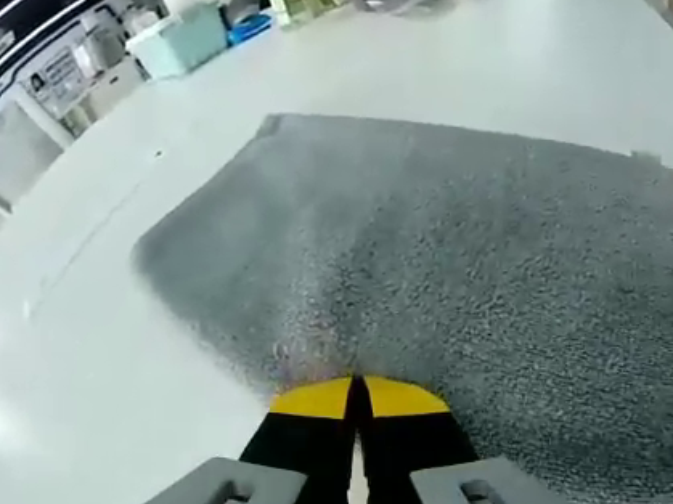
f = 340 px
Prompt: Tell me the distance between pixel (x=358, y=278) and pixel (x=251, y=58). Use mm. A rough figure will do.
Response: 500

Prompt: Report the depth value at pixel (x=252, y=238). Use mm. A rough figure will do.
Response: 183

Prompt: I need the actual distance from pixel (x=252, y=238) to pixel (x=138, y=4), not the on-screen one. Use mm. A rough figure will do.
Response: 6709

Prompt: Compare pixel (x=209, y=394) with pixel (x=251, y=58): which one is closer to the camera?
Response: pixel (x=209, y=394)

